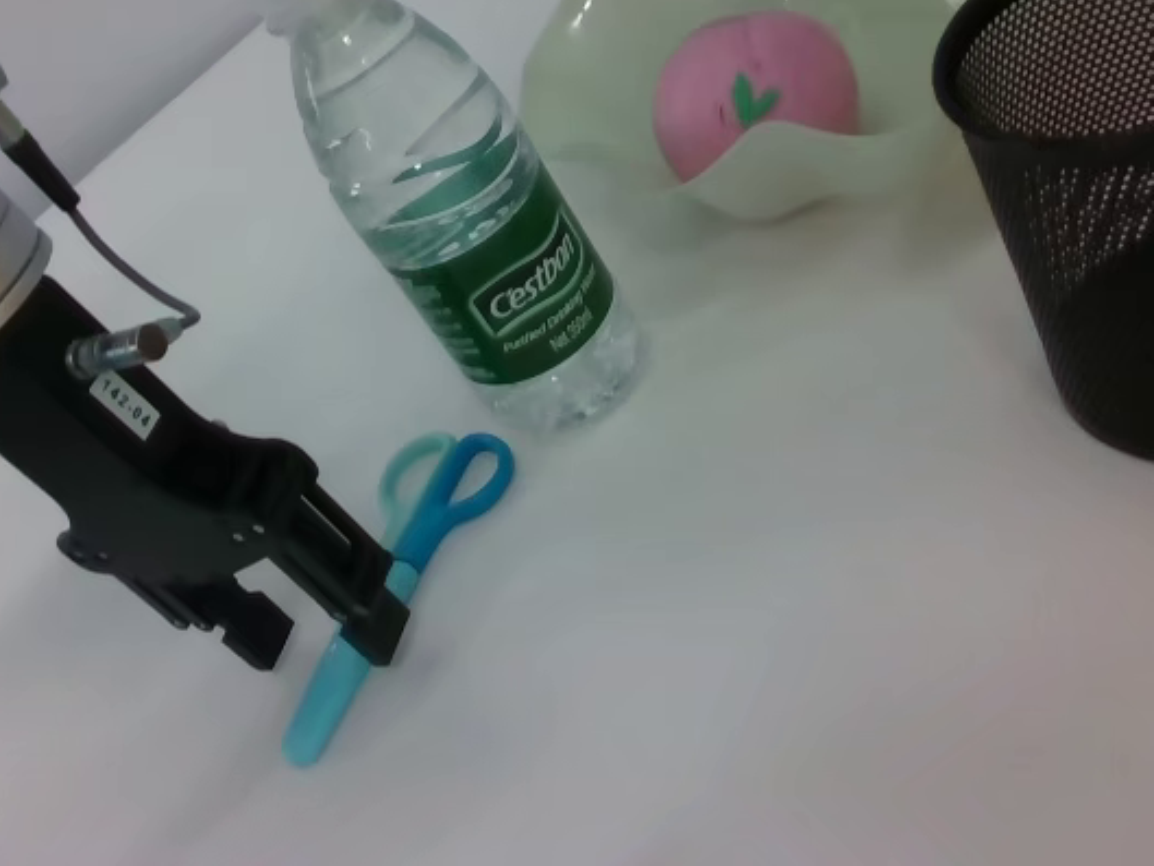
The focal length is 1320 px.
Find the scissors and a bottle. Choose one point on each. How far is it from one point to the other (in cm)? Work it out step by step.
Scissors: pixel (400, 572), depth ≈ 41.3 cm
Bottle: pixel (457, 236), depth ≈ 37.1 cm
Difference in the image plane ≈ 10.3 cm
Depth difference = 41.3 - 37.1 = 4.2 cm
Straight-line distance = √(difference in the image plane² + depth difference²) = √(10.3² + 4.2²) = 11.1 cm
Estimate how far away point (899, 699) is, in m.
0.310
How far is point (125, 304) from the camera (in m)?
0.675
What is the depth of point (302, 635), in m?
0.429
